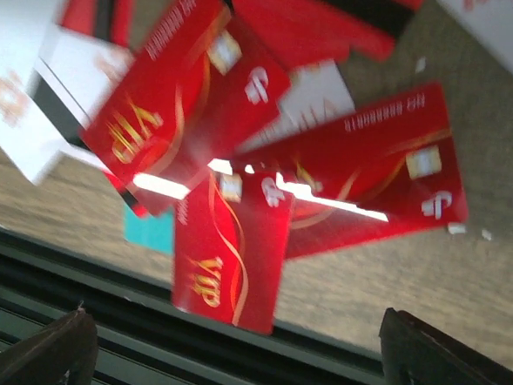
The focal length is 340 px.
How far is the red credit card at column 305, row 32 beyond where the jaws currently end, along the gripper axis (cm)? Write numbers in words.
Six centimetres.

Is 10 centimetres more than the distance from the fingertips to the red VIP card at column 231, row 222?
Yes.

Within 5 centimetres, is the end effector aimed at the red credit card at column 305, row 32?
No.

